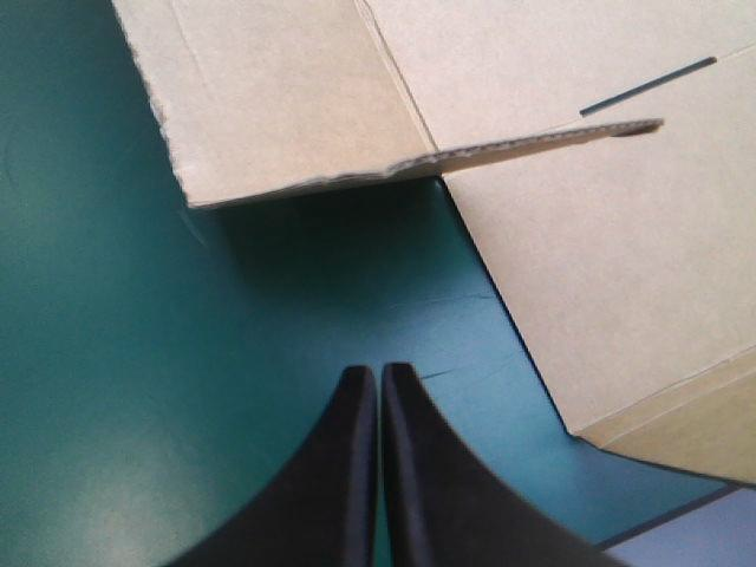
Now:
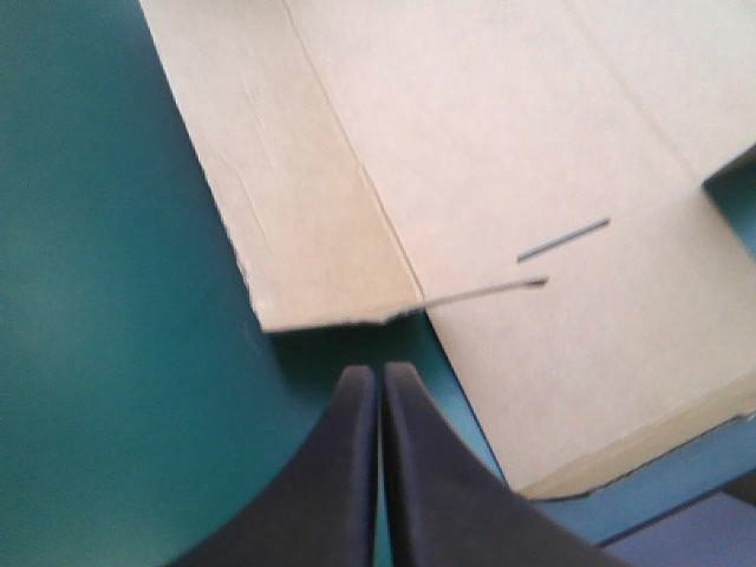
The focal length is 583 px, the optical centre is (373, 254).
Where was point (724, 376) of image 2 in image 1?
out of view
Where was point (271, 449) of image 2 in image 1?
[222, 373]
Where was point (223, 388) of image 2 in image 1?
[155, 289]
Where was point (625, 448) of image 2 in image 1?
[735, 372]
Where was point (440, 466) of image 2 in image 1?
on the gripper
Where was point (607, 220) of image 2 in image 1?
[713, 57]
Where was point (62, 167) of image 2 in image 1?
out of view
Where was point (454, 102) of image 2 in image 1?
out of view
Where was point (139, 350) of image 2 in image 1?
[35, 236]
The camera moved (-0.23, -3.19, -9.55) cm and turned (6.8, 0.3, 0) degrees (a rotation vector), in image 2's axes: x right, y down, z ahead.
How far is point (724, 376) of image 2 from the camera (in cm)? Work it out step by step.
Same point in image 1: out of view, so can't triangulate
Estimated depth: about 30.0 cm
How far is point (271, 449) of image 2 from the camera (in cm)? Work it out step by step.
Same point in image 1: (222, 373)
Lens distortion: small
With the camera's turn undone = (222, 373) rotated by (-6.8, -0.3, 0) degrees = (214, 447)
Parallax in x = 214 - 271 = -57 px
Pixels from centre = 214 - 373 = -159 px
Depth = (focal length * move right - pixels from centre * move ahead) / parallax = (583 * (-0.23) - (-159) * (-9.55)) / (-57) = (-134.09 - 1518.45) / (-57) = -1652.54 / (-57) = 29.0 cm
